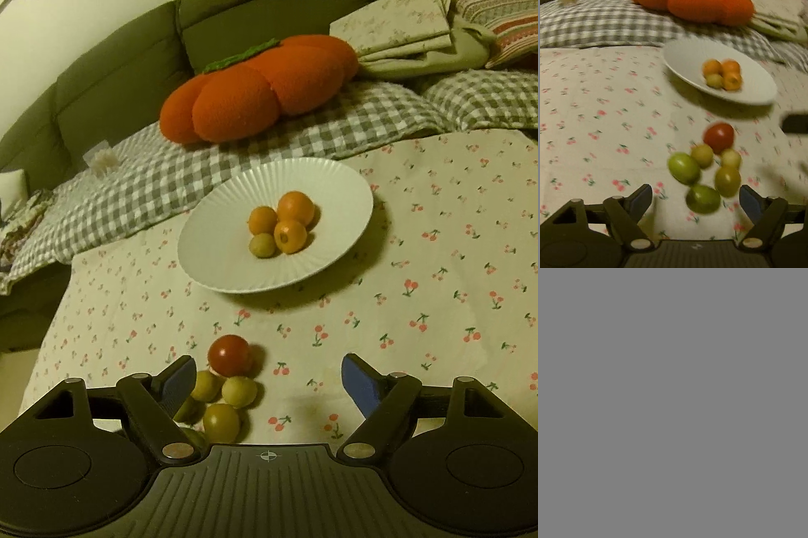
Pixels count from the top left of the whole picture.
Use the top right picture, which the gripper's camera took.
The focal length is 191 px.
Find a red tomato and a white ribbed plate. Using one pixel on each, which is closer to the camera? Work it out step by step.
Red tomato: pixel (719, 135), depth ≈ 21.9 cm
White ribbed plate: pixel (755, 89), depth ≈ 32.9 cm
Comparison: 21.9 < 32.9
Closer: red tomato
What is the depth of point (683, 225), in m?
0.17
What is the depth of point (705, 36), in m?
0.41
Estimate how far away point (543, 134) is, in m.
0.19
